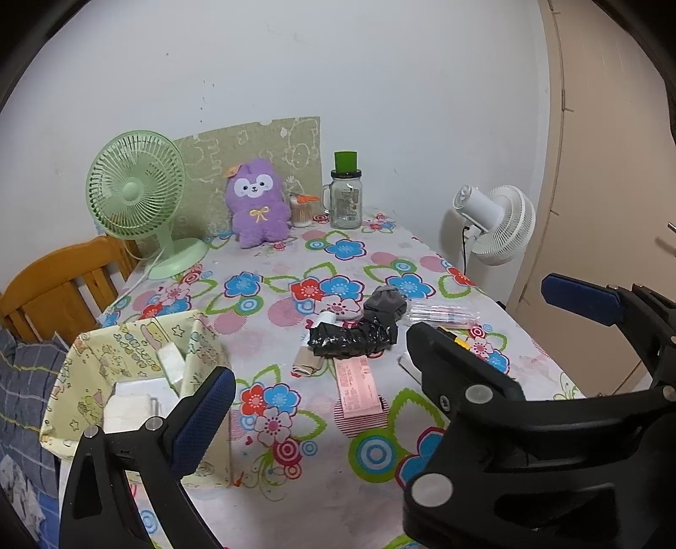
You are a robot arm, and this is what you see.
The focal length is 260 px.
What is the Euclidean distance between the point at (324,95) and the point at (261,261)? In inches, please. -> The distance is about 18.5 in.
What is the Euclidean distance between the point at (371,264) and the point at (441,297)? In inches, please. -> The distance is about 5.9 in.
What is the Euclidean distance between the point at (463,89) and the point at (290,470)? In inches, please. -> The distance is about 41.2 in.
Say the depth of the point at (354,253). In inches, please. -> Looks like 20.6 in.
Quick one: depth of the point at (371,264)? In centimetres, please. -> Roughly 48.6 cm from the viewpoint.
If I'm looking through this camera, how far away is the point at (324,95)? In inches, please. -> Its depth is about 21.0 in.
